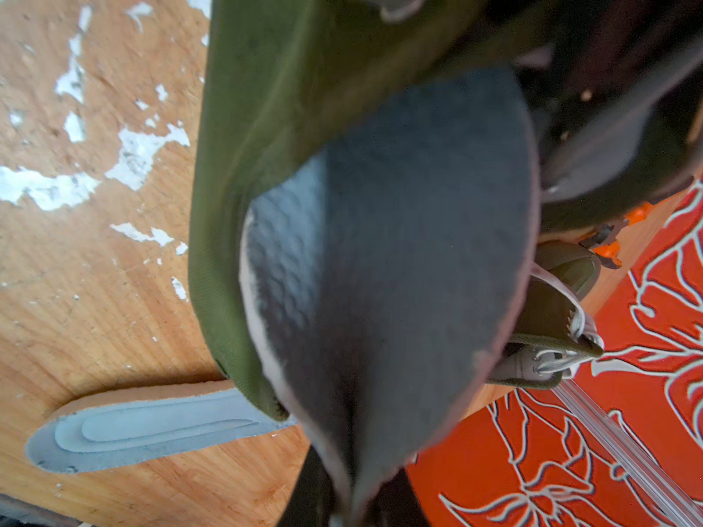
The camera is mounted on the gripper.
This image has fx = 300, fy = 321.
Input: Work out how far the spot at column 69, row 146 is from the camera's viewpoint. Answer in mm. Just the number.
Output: 102
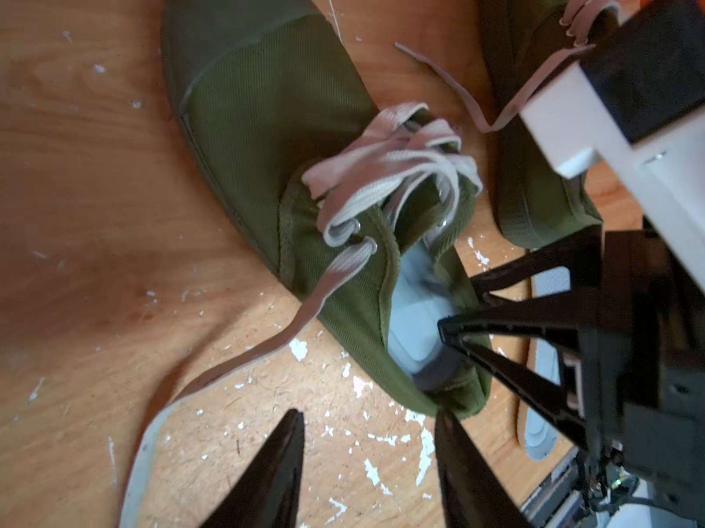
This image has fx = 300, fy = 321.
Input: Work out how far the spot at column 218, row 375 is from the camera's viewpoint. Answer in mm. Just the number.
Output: 152
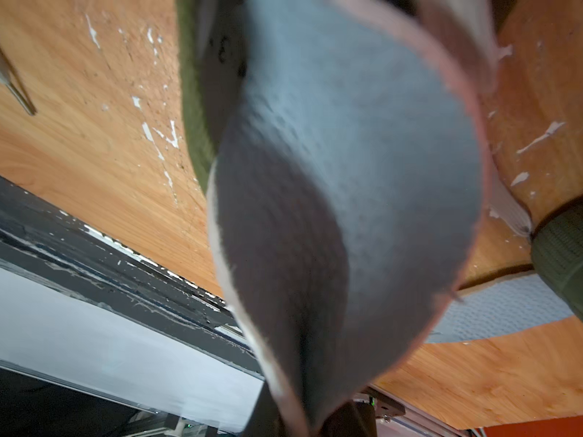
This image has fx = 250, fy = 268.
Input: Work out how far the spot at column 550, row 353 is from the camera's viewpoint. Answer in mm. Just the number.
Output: 252
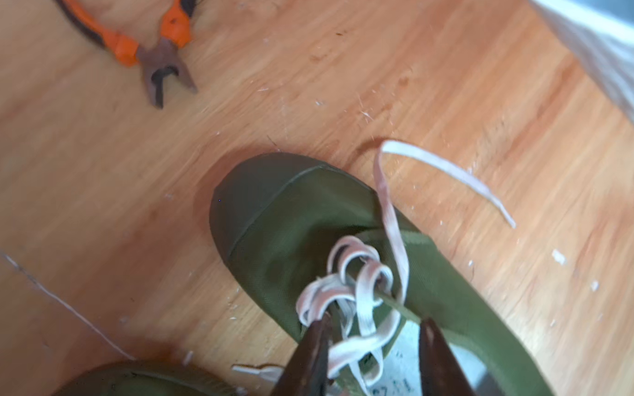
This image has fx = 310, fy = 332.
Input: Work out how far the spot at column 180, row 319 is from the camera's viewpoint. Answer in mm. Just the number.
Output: 250
